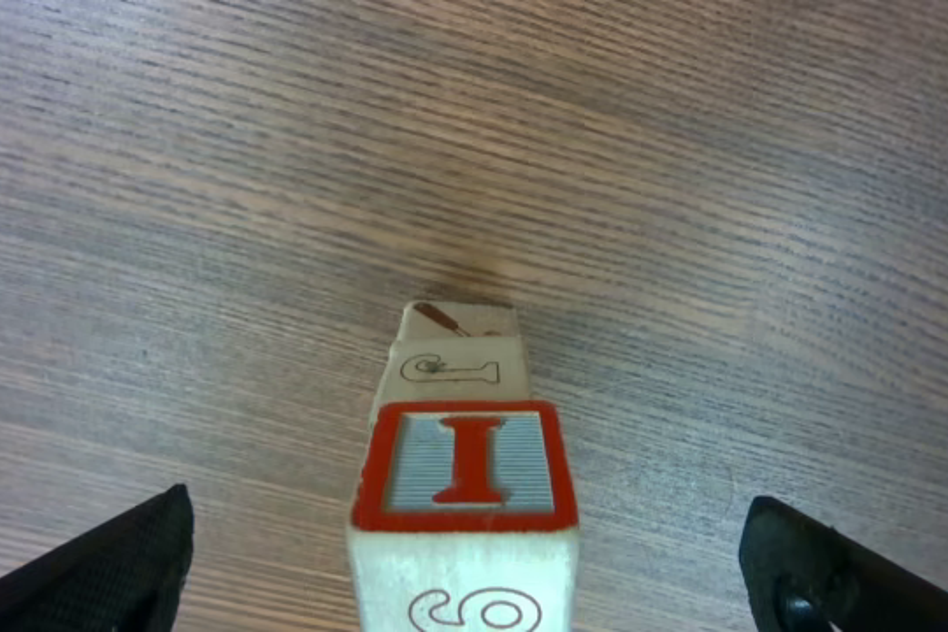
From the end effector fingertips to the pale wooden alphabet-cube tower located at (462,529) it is 1.0 inches.
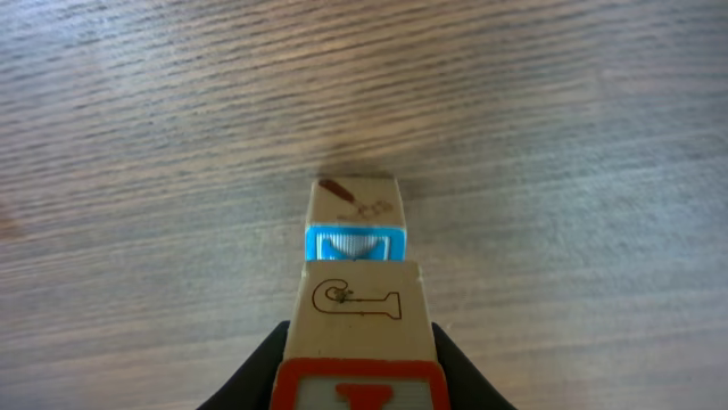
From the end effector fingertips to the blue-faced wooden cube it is 1.3 inches.
